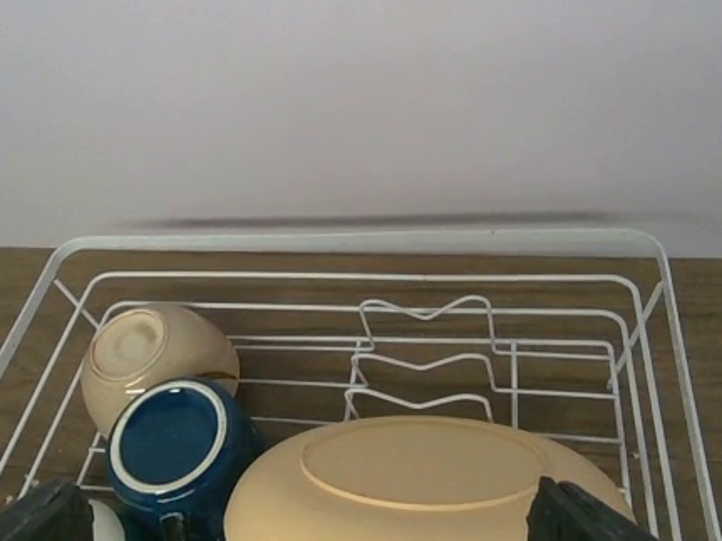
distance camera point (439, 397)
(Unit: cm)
Approx. 46.8 cm.

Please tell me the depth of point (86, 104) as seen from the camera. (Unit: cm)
Approx. 48.7 cm.

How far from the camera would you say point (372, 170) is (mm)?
Approx. 498 mm.

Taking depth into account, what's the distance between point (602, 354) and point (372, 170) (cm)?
Approx. 21.0 cm.

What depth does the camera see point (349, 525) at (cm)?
Approx. 26.4 cm.

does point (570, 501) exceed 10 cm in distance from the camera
No.

